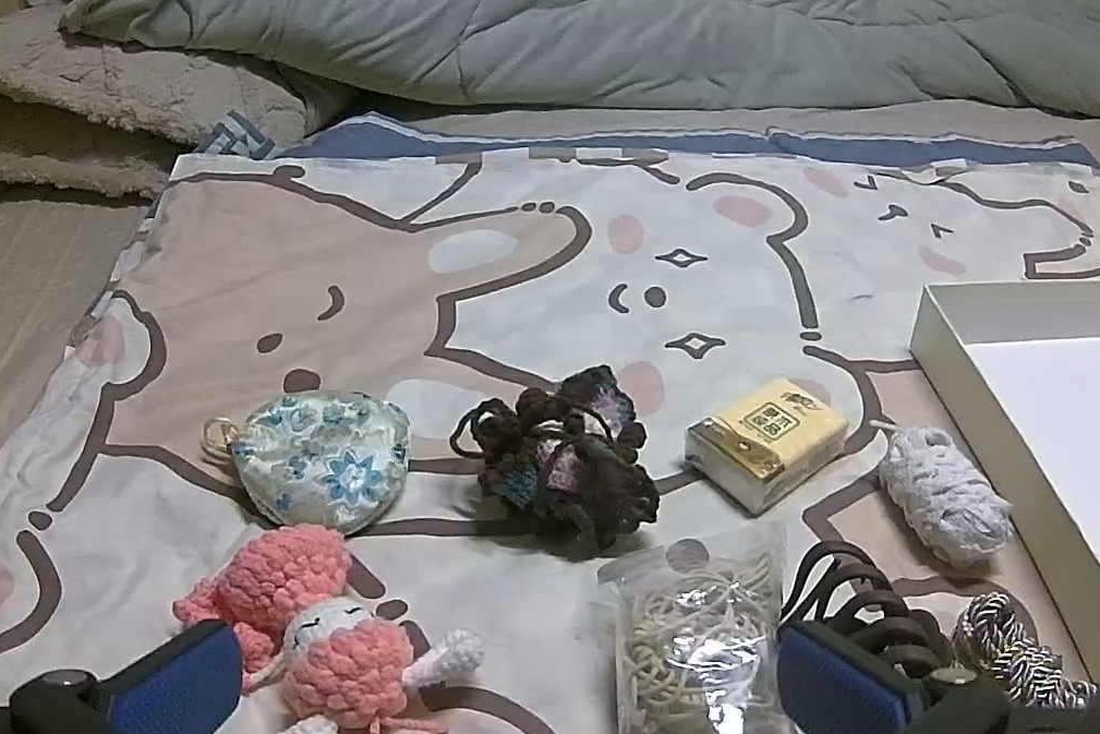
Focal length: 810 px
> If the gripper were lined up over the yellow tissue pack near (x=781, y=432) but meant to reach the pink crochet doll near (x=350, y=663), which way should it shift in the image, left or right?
Left.
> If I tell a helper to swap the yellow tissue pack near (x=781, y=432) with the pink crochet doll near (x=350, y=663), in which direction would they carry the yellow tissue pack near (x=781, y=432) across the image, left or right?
Left.
